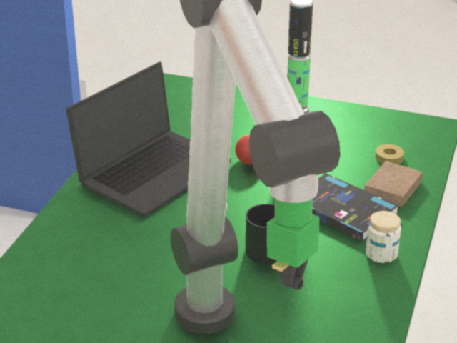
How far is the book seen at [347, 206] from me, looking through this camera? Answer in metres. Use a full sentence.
The distance between the lens and the book seen at [347, 206] is 2.20 m.
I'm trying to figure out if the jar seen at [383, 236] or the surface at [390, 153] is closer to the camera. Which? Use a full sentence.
Of the jar seen at [383, 236] and the surface at [390, 153], the lower depth value goes to the jar seen at [383, 236].
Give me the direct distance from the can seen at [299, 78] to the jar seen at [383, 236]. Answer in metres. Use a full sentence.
In the real scene, the can seen at [299, 78] and the jar seen at [383, 236] are separated by 0.45 m, point to point.
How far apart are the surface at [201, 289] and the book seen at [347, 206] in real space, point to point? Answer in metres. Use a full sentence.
In the real scene, the surface at [201, 289] and the book seen at [347, 206] are separated by 0.50 m, point to point.
